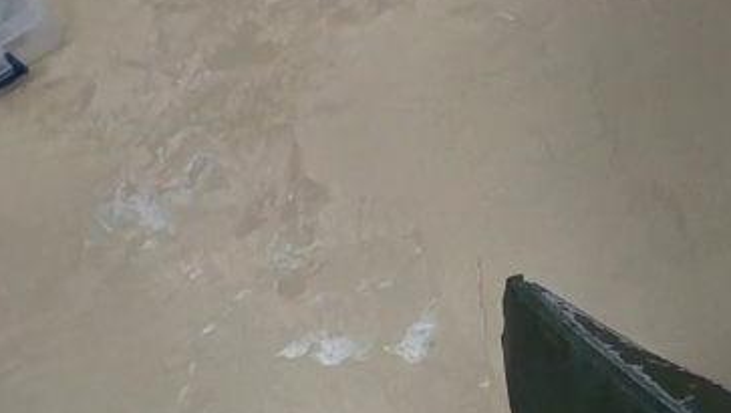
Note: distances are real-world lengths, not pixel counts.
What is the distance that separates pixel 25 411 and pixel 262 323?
12.4 cm

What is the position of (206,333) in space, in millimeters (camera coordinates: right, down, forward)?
(-75, 59, 403)

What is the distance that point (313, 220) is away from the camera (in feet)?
1.344

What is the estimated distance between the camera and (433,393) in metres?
0.380

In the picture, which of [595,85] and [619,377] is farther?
[595,85]

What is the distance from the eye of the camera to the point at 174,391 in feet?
1.308

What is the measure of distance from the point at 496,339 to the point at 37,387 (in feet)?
0.715

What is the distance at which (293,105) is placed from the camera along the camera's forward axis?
428 millimetres

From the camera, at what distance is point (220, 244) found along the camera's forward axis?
0.414m

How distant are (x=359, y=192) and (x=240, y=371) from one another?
9.9 cm

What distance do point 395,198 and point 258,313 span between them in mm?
83

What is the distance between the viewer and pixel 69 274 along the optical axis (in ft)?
1.386

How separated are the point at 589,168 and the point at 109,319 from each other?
9.24 inches

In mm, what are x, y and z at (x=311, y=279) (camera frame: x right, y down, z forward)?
(-26, 33, 403)

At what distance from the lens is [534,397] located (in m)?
0.126

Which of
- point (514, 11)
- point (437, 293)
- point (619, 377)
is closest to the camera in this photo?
point (619, 377)

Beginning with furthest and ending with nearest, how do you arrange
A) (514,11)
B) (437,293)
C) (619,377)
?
(514,11) → (437,293) → (619,377)

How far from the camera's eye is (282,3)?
0.445 m

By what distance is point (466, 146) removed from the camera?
1.338 ft

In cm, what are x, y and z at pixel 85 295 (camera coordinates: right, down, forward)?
(-13.9, 4.4, 41.9)

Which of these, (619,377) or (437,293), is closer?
(619,377)

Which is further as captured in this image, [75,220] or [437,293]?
[75,220]

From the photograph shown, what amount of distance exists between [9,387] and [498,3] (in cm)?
30.4
